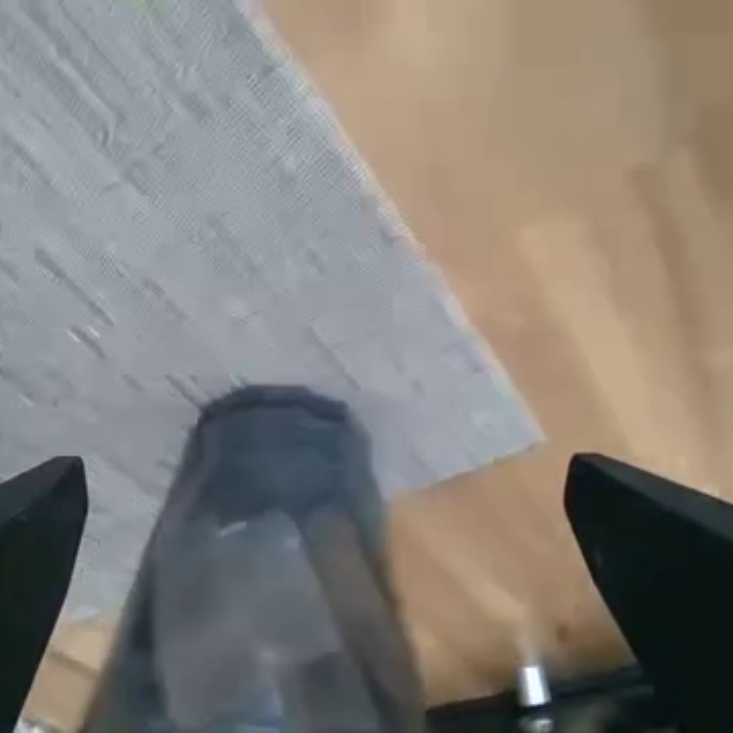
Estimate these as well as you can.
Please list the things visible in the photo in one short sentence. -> The photo shows a grey woven mat, a brown surface, a dark see-through object, a small silver metallic piece and two black gripper jaws.
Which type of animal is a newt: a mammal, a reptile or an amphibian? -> An amphibian
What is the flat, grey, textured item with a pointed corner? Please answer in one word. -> Mat
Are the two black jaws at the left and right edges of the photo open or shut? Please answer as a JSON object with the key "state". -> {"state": "open"}
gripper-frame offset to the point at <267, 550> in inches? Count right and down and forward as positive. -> -0.4, 1.9, 1.9
